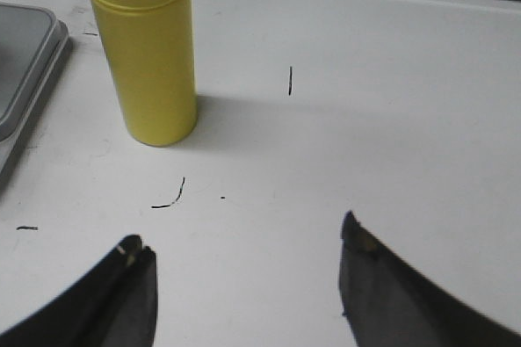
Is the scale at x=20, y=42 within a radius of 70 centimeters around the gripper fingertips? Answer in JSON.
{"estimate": true}

